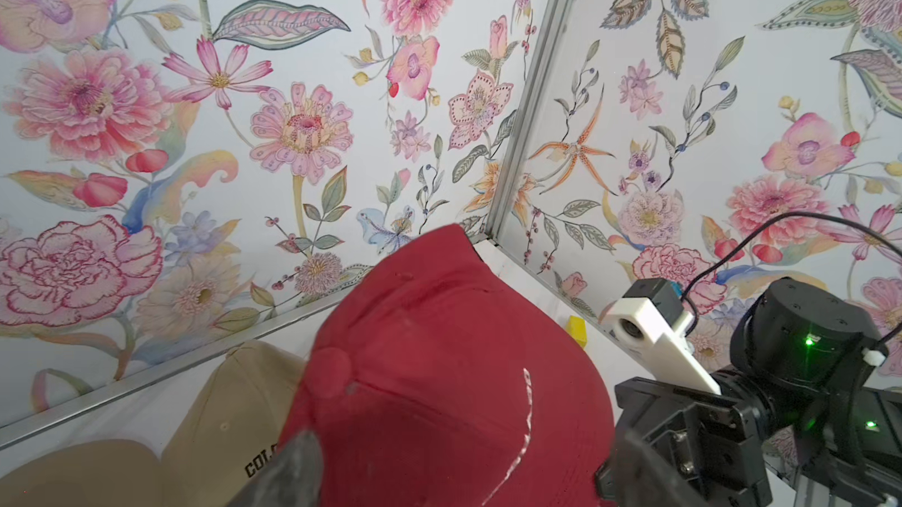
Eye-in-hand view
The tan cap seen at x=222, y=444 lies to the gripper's left.
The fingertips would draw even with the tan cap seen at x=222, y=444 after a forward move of 19.9 cm.
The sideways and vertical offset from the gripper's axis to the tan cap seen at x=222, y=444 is 25.8 cm left and 26.9 cm down.
